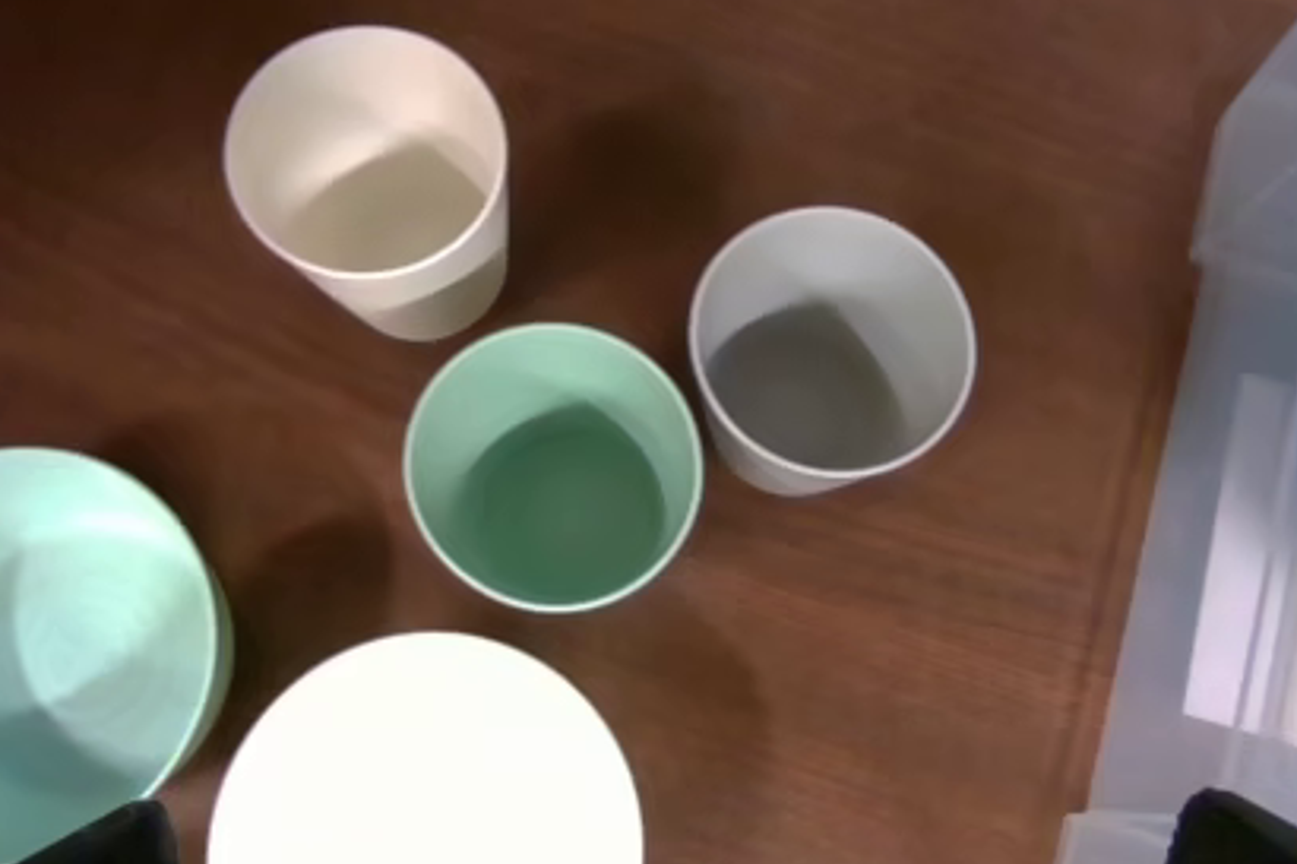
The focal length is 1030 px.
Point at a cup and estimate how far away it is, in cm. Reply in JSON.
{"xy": [365, 153], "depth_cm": 33.4}
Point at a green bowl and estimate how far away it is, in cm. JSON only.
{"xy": [7, 634], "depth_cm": 33.4}
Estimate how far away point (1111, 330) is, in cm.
37.3
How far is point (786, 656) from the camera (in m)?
0.346
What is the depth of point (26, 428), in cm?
35.1
